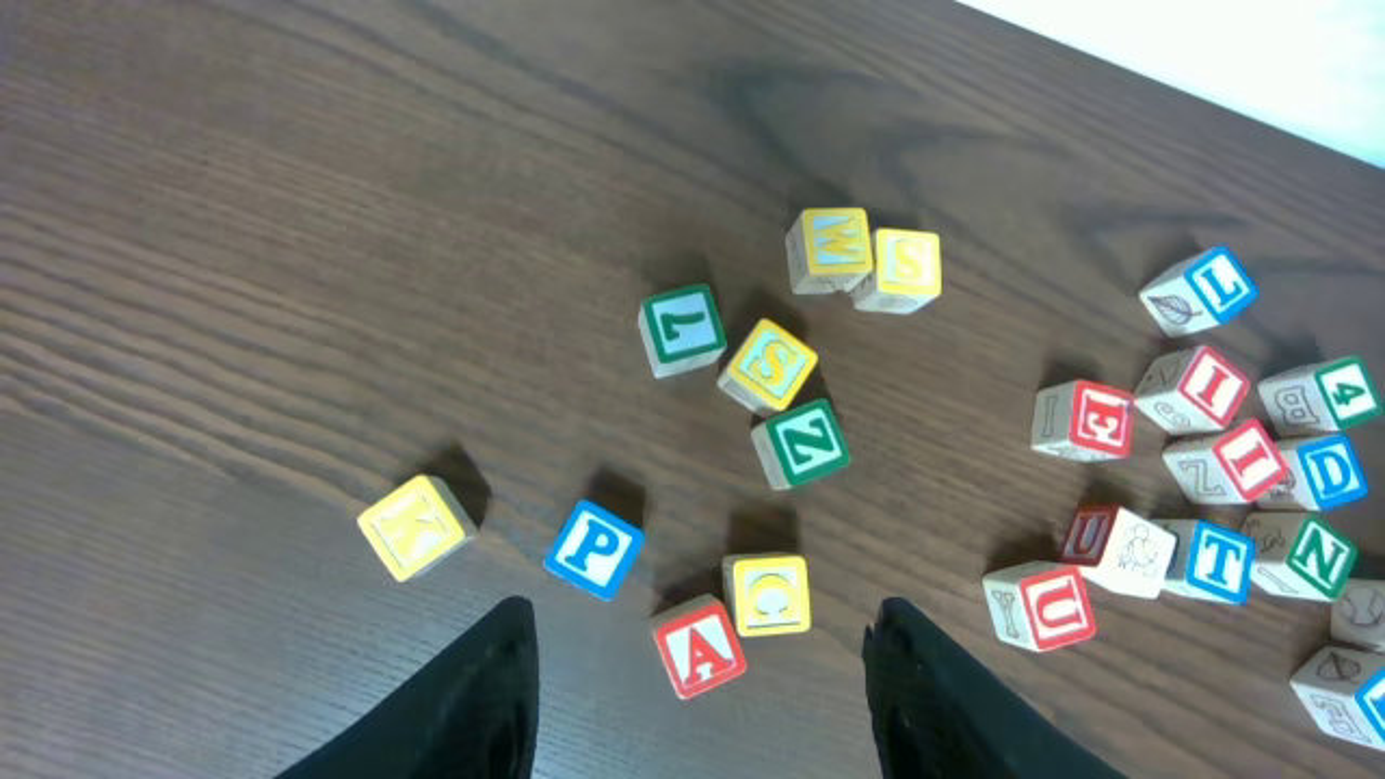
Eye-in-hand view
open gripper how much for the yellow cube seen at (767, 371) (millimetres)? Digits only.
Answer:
30
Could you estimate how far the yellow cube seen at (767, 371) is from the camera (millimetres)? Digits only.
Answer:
298
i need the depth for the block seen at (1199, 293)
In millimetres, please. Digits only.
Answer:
333
